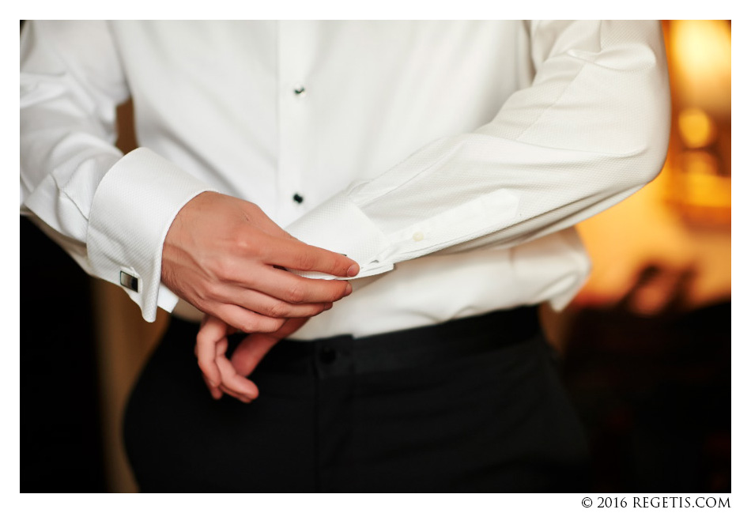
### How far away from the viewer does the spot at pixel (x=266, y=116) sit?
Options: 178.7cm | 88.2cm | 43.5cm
88.2cm

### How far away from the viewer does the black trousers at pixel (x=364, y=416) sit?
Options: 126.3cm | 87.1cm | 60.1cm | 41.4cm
87.1cm

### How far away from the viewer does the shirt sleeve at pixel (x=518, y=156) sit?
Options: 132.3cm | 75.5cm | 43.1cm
75.5cm

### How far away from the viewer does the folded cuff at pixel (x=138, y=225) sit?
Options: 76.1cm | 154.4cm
76.1cm

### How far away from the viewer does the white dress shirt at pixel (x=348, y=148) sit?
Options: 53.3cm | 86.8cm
86.8cm

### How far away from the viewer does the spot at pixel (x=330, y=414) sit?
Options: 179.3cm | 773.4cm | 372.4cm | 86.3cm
86.3cm

